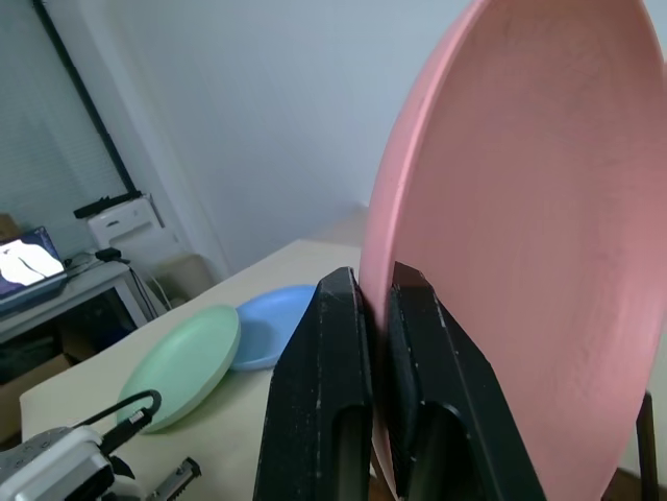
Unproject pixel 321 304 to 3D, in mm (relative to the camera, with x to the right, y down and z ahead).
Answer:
(-1, 9, 72)

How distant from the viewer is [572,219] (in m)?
0.168

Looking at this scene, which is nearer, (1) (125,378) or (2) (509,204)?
(2) (509,204)

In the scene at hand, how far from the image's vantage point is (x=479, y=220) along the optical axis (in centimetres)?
12.9

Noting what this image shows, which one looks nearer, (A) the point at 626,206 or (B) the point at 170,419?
(A) the point at 626,206

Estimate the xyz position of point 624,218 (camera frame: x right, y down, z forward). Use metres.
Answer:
(0.130, -0.014, 0.178)

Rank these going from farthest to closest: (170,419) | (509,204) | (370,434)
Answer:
1. (170,419)
2. (509,204)
3. (370,434)

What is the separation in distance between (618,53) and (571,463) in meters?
0.152

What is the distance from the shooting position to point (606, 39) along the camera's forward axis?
13.8cm

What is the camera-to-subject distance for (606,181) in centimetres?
17.1

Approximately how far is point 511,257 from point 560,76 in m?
0.064

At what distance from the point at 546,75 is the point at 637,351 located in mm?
128

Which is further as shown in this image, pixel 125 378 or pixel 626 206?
pixel 125 378

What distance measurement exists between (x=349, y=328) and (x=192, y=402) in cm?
43.1

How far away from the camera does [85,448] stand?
0.641ft

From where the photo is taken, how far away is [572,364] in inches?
6.76

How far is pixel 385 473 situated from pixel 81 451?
0.588 feet

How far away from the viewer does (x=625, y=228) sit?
7.05 inches

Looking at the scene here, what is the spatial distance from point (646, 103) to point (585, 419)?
0.419 feet

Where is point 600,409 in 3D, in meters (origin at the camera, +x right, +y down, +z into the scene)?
(0.113, 0.066, 0.169)

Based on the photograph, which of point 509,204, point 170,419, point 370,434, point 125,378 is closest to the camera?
point 370,434

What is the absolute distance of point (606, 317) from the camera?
18.1 centimetres

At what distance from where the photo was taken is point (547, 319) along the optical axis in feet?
0.548
